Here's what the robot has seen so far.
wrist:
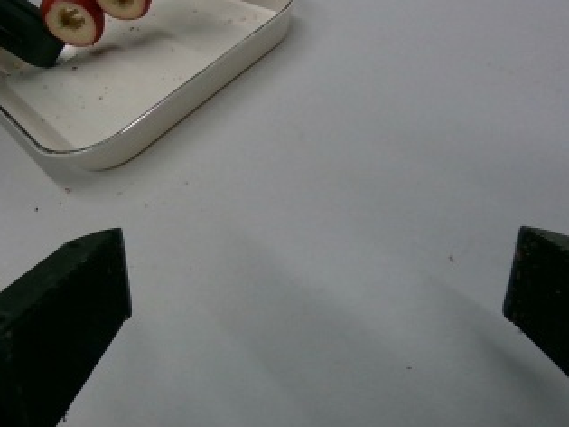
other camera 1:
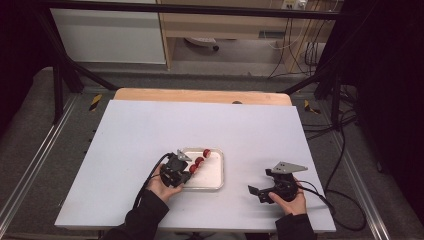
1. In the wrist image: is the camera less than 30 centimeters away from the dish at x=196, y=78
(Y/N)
Y
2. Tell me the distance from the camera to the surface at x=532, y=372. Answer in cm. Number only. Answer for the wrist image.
10
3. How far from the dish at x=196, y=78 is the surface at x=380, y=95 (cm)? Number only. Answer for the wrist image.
8
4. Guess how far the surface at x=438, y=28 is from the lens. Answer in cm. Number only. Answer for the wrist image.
19
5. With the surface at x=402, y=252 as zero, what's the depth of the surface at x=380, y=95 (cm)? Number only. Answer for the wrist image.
4
